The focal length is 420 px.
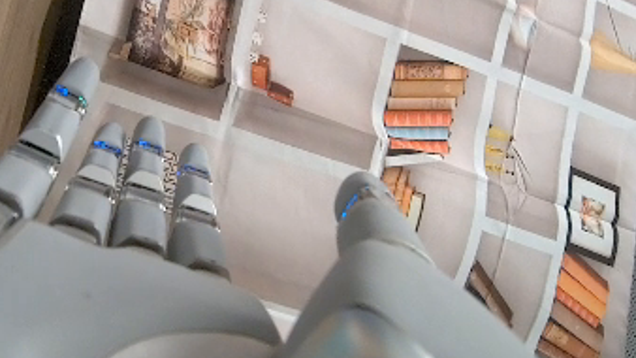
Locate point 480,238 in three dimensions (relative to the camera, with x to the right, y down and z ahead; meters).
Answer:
(0.200, 0.069, 0.637)

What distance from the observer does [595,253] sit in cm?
73.0

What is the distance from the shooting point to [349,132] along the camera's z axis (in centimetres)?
55.1

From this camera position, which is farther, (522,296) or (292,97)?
(522,296)

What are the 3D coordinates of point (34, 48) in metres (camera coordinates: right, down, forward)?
(-0.295, -0.127, 0.370)

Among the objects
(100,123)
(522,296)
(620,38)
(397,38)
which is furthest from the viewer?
(620,38)

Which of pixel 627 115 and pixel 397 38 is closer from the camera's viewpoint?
pixel 397 38

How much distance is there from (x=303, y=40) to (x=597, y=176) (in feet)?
1.574

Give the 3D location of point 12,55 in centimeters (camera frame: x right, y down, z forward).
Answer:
(-27.3, -10.2, 31.3)

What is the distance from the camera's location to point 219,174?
0.476 meters

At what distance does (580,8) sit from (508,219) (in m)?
0.316

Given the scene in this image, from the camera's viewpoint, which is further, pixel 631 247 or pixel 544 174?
pixel 631 247

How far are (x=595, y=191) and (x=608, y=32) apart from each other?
22.0cm

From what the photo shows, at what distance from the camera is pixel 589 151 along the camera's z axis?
73.3cm

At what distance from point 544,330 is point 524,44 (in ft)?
1.216

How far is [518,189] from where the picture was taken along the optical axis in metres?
0.673

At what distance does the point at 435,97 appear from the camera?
62.5cm

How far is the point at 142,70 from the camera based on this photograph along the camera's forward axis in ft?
1.394

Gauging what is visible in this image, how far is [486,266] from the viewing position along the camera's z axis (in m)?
0.647

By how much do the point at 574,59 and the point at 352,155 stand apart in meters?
0.384

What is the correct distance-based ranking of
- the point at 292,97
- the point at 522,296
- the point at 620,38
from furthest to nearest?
the point at 620,38
the point at 522,296
the point at 292,97

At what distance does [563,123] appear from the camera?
28.07 inches

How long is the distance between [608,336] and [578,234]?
14.4 centimetres
